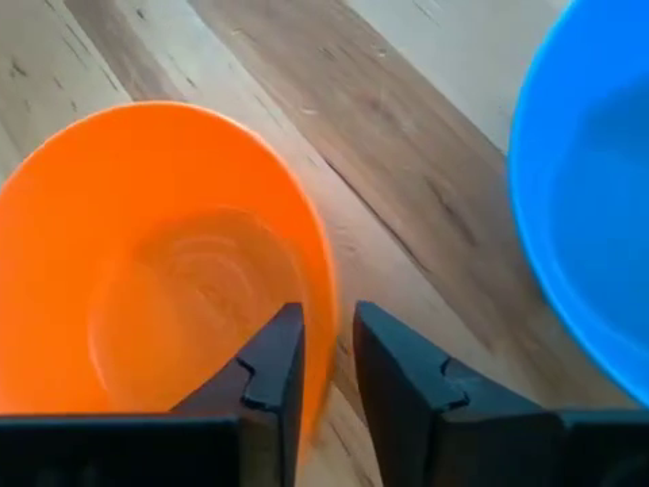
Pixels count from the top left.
| camera depth of the blue bowl located at [614, 190] | 138 mm |
| the orange bowl located at [142, 264] distance from viewpoint | 147 mm |
| front-most of the spot at [591, 367], the spot at [256, 87] | The spot at [591, 367] |
| camera depth of the spot at [61, 77] | 196 mm |
| the spot at [195, 150] camera range | 127 mm |
| camera-to-spot at [133, 361] distance | 144 mm |
| viewer distance to the spot at [642, 218] | 135 mm |
